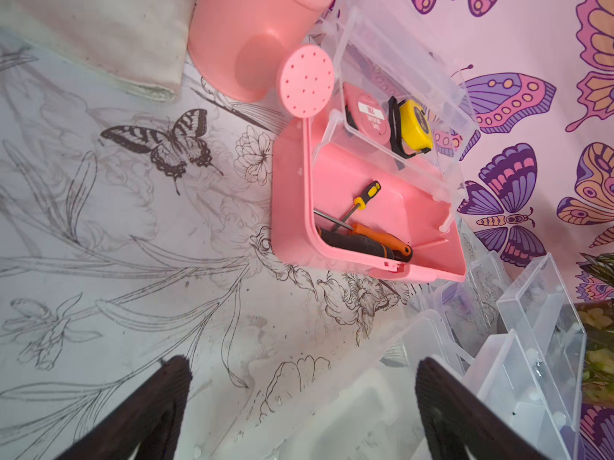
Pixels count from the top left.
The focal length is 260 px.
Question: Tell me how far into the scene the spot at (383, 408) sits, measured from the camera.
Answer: 28.3 cm

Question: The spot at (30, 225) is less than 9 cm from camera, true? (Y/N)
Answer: N

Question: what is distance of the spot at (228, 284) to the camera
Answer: 21.9 cm

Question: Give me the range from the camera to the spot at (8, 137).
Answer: 15.9 cm

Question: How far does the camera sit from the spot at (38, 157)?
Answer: 16.6 cm

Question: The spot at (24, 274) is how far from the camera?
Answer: 14.8 cm

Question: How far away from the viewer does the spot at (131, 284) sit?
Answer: 17.7 cm

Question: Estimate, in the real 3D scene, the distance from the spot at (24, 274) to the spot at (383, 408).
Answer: 32.2 cm

